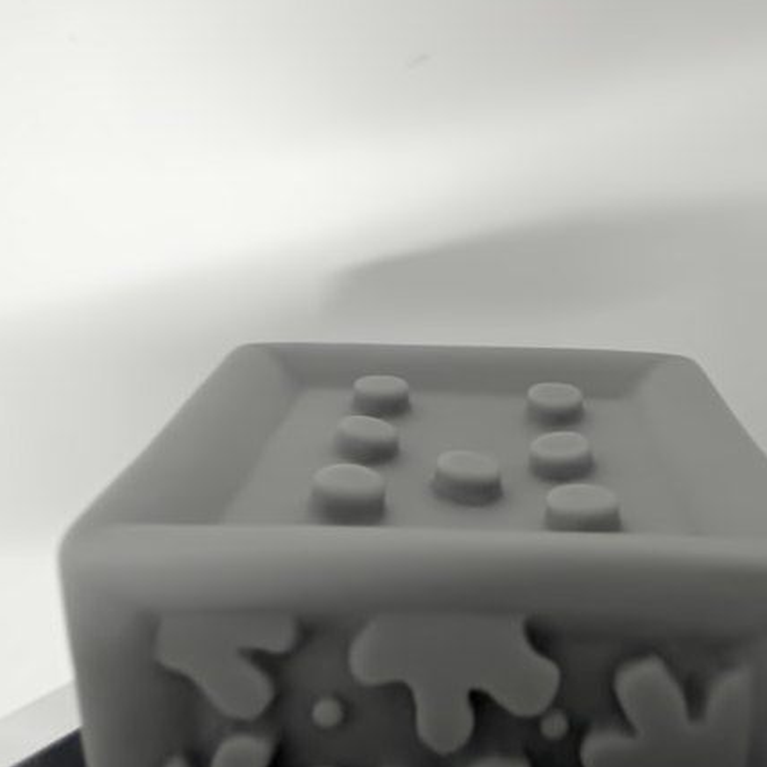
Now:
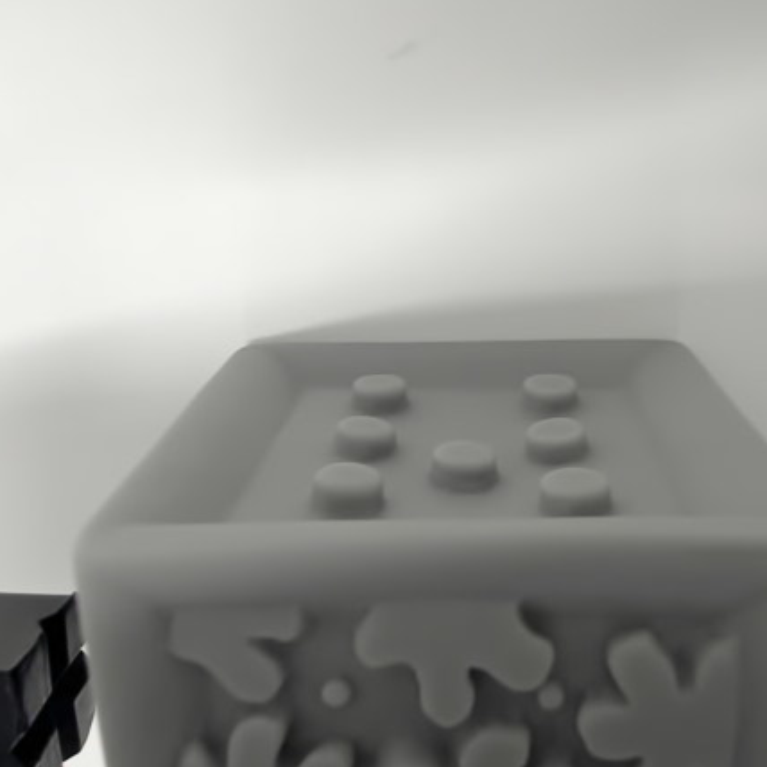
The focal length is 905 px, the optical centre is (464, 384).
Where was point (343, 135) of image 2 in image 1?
[371, 125]
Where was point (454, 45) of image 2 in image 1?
[456, 56]
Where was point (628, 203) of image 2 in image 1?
[590, 176]
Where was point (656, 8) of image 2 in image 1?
[610, 27]
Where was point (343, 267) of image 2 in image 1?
[371, 228]
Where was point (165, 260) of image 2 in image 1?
[234, 223]
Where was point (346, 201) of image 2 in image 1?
[374, 176]
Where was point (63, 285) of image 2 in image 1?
[154, 243]
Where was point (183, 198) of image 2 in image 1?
[248, 174]
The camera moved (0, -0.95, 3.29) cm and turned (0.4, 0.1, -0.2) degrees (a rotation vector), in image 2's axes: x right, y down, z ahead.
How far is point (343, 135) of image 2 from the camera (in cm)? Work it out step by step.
In image 1: (371, 125)
Lens distortion: small
Without the rotation = (371, 125) rotated by (-0.4, -0.1, 0.2) degrees = (370, 131)
Parallax in x = 370 - 343 = 27 px
Pixels from centre = 370 - 464 = -94 px
Depth = (focal length * move right - pixels from centre * move ahead) / parallax = (905 * 0 - (-94) * 3.29) / 27 = (0 - (-309.26)) / 27 = 309.26 / 27 = 11.5 cm
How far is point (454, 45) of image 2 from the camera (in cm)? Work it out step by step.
In image 1: (456, 56)
Lens distortion: small
Without the rotation = (456, 56) rotated by (-0.4, -0.1, 0.2) degrees = (456, 63)
Parallax in y = 63 - 45 = 18 px
Pixels from centre = 63 - 384 = -321 px
Depth = (focal length * move down - pixels from centre * move ahead) / parallax = (905 * (-0.95) - (-321) * 3.29) / 18 = (-859.75 - (-1056.09)) / 18 = 196.34 / 18 = 10.9 cm
